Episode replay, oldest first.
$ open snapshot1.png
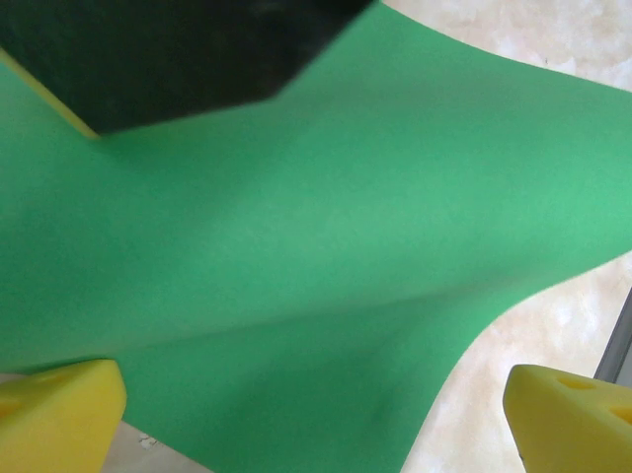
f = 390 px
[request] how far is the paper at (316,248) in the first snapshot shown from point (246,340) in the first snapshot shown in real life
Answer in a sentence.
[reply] The straight-line distance between point (246,340) in the first snapshot shown and the paper at (316,248) in the first snapshot shown is 3.2 cm.
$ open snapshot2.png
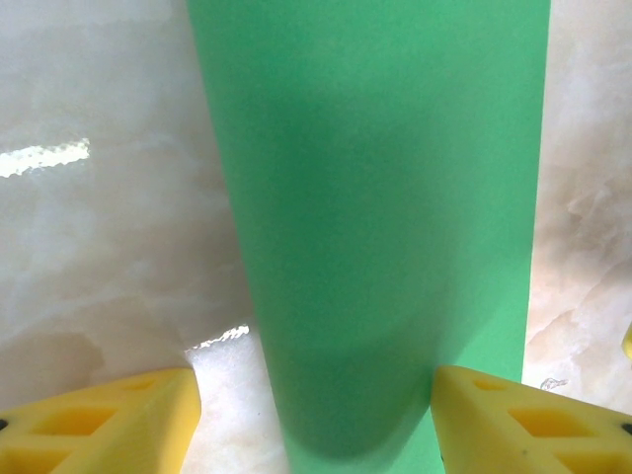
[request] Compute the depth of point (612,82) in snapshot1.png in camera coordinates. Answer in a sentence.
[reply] Point (612,82) in snapshot1.png has a depth from the camera of 17.4 cm.
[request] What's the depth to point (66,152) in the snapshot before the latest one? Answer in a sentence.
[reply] In camera coordinates, point (66,152) in the snapshot before the latest one has a depth of 9.5 cm.
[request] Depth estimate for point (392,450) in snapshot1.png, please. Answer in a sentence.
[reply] Point (392,450) in snapshot1.png sits 11.6 cm from the camera.
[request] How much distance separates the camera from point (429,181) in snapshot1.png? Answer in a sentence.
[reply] Looking through the camera, point (429,181) in snapshot1.png is about 11.8 cm away.
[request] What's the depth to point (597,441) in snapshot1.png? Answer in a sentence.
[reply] Point (597,441) in snapshot1.png has a depth from the camera of 6.5 cm.
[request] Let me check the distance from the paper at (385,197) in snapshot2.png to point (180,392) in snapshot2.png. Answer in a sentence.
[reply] The straight-line distance between the paper at (385,197) in snapshot2.png and point (180,392) in snapshot2.png is 6.2 cm.
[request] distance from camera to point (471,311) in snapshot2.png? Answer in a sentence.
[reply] The distance from the camera to point (471,311) in snapshot2.png comes out to 11.2 cm.
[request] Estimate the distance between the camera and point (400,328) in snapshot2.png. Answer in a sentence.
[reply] The range from the camera to point (400,328) in snapshot2.png is 9.8 cm.
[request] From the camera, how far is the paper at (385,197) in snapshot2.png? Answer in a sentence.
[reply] The scene depth at the paper at (385,197) in snapshot2.png is 8.6 cm.
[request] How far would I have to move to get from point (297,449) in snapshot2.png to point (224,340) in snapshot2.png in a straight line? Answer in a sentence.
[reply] The distance from point (297,449) in snapshot2.png to point (224,340) in snapshot2.png is 4.2 cm.
